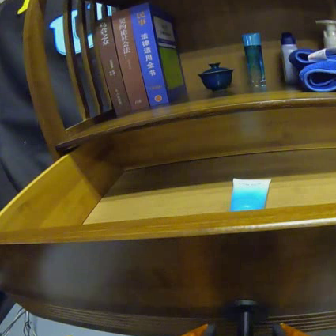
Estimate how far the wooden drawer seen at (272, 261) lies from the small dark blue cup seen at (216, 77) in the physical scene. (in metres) roughly 0.465 metres
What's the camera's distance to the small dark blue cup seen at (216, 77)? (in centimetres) roughly 48.3 centimetres
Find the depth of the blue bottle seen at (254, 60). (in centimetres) roughly 48.1 centimetres
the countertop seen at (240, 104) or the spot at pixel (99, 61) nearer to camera the countertop seen at (240, 104)
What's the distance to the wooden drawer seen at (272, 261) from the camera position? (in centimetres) roughly 9.7 centimetres
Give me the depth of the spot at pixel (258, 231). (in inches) roughly 3.7 inches
